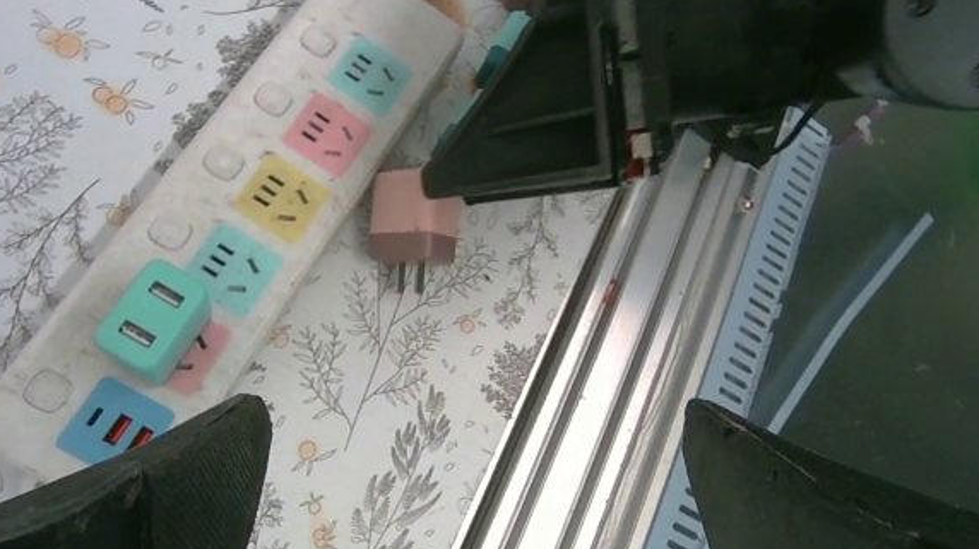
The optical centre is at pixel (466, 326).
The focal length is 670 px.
> how far is the power strip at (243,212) from the camera along each axis (x right, y down, z forward)? give three numbers in centimetres.
(-10.4, -5.3, 31.2)
